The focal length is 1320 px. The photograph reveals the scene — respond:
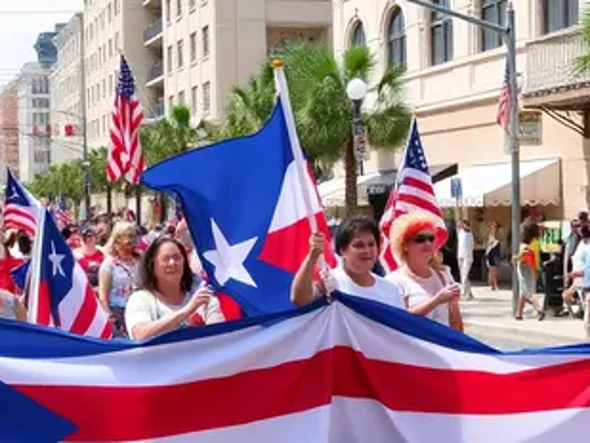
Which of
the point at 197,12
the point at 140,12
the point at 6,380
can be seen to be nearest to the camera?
the point at 6,380

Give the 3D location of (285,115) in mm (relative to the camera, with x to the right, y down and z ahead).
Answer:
(-50, -548, 6847)

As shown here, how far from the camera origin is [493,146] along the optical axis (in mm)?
33023

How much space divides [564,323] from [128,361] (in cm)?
1604

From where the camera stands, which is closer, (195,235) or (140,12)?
(195,235)

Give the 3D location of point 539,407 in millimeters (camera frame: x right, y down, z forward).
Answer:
(1226, 935, 6640)

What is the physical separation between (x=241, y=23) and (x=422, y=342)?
183 feet

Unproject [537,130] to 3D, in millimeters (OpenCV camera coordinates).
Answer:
(5066, -1893, 27790)

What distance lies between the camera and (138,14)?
261 feet

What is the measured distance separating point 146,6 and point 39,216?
7214 cm

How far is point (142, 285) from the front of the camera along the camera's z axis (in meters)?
7.12

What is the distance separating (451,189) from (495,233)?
268 cm

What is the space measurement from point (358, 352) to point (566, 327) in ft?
47.8

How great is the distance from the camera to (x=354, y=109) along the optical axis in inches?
1124

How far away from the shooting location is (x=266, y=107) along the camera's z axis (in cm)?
4039

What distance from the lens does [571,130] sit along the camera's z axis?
2982cm

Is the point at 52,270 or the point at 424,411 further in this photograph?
the point at 52,270

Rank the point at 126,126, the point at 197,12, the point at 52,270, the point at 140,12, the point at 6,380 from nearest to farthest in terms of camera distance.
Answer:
the point at 6,380, the point at 52,270, the point at 126,126, the point at 197,12, the point at 140,12

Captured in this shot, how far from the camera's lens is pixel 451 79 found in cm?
3533

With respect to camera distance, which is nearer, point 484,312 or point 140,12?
point 484,312

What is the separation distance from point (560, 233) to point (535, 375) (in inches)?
813

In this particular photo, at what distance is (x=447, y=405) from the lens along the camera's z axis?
6.64 m

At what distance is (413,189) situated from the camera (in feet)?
43.2
